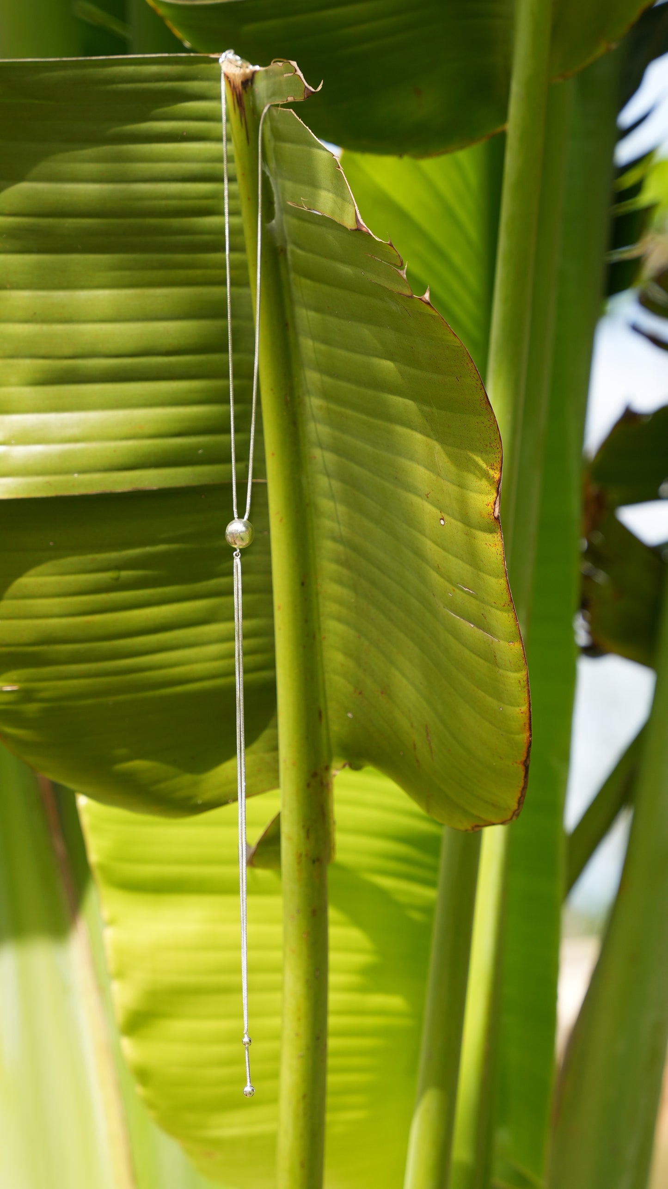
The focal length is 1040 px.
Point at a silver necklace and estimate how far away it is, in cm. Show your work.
Position in the image: (240, 542)
Opposite edges: (233, 57), (248, 1092)
Apparent size = √((248 - 233)² + (1092 - 57)²) = 1035 px
Physical size ≈ 37.0 cm
Depth = focal length × physical size / apparent size = 1040 × 37.0 / 1035 = 37.2 cm
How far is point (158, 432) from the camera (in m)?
0.415
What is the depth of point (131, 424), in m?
0.410
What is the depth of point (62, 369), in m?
0.400
